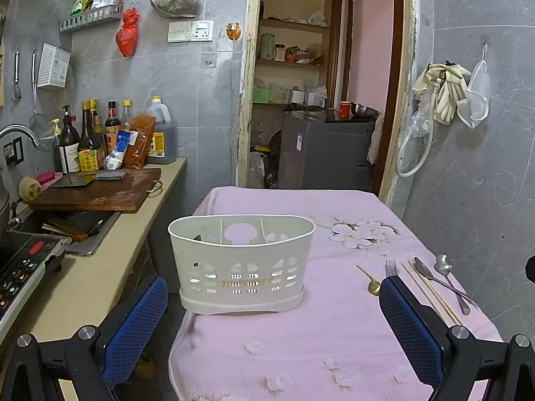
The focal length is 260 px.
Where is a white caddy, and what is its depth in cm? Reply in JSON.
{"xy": [242, 262], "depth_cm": 30.6}
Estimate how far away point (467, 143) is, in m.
0.790
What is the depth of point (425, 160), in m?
1.062
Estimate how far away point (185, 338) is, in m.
0.305
